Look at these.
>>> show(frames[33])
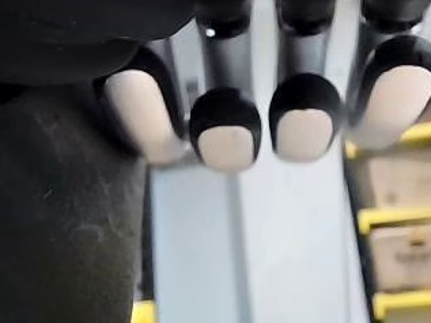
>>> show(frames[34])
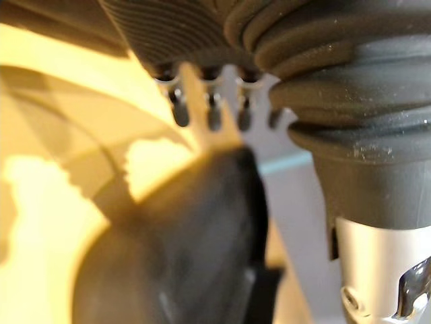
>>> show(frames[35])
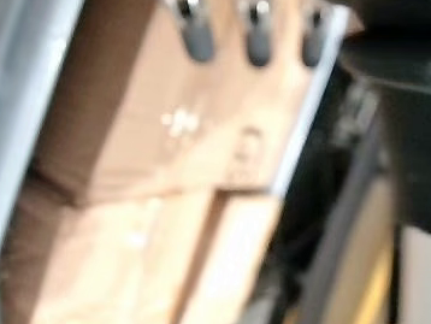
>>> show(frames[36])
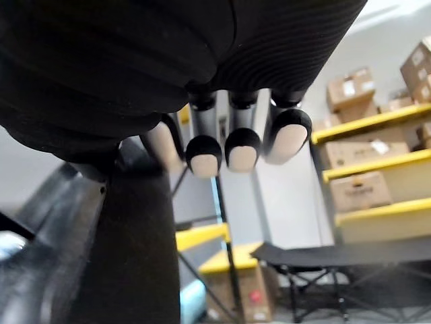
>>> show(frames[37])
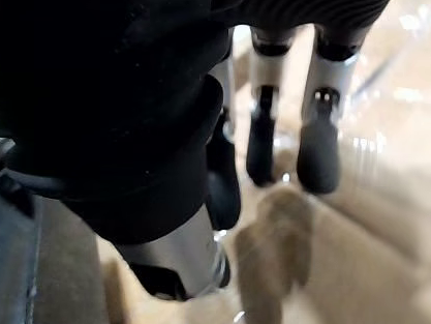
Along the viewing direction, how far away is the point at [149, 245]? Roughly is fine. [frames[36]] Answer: 8 centimeters
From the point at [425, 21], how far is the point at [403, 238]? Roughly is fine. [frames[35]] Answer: 5 centimeters
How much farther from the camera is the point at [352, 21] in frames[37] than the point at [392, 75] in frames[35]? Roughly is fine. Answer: 3 centimeters
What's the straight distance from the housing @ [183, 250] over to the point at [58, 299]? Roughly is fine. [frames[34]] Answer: 8 centimeters
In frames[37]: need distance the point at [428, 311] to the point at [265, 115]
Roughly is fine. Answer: 10 centimeters
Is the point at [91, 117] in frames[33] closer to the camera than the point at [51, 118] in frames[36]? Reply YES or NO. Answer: NO
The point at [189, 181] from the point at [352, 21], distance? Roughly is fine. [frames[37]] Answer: 7 centimeters
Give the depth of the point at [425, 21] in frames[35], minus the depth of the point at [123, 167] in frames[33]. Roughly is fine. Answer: -4 centimeters
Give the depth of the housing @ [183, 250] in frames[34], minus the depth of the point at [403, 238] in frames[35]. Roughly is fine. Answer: 7 centimeters
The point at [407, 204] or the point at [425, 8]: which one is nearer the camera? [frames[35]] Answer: the point at [425, 8]
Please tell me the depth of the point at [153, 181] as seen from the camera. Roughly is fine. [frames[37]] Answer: 6 centimeters
